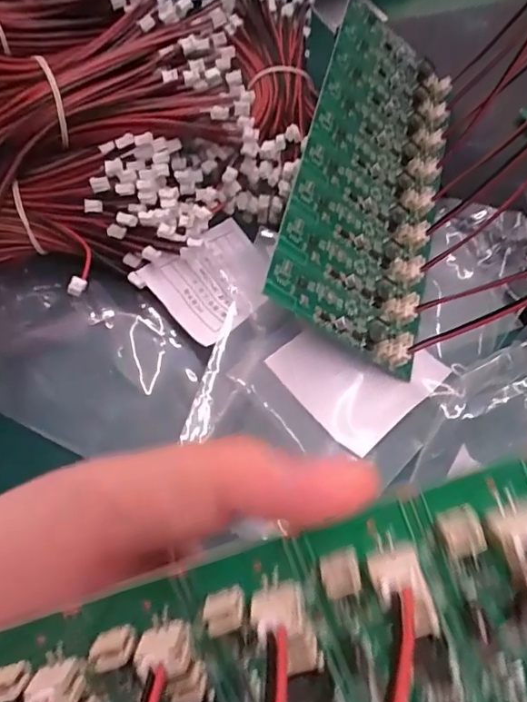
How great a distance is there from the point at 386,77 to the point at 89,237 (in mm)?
175

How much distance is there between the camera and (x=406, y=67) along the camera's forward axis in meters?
0.304

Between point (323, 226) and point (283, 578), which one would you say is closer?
point (283, 578)

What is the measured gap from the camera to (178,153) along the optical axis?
10.34 inches

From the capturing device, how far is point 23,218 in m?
0.249

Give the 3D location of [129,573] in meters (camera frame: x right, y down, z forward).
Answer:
(-0.025, 0.042, 0.100)

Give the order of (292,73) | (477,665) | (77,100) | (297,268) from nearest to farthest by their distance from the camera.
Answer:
(477,665) → (297,268) → (77,100) → (292,73)

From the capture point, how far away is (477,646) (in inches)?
3.76

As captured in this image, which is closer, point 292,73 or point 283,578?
point 283,578

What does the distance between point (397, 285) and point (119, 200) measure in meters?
0.131

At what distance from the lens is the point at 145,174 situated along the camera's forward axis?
243 mm

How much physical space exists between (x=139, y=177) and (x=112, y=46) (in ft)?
0.203

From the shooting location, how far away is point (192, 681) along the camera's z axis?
0.095 m

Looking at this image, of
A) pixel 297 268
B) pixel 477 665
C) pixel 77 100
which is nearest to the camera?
pixel 477 665

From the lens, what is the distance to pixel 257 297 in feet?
0.827

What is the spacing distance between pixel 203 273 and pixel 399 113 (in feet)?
0.441

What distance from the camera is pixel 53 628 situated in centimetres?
10.1

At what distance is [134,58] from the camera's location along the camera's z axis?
0.250 meters

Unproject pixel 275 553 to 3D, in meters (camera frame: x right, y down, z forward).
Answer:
(0.002, 0.037, 0.097)

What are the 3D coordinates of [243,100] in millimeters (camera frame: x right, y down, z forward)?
(-9, -112, 250)

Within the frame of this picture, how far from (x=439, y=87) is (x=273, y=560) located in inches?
11.74

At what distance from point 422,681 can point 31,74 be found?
10.37 inches
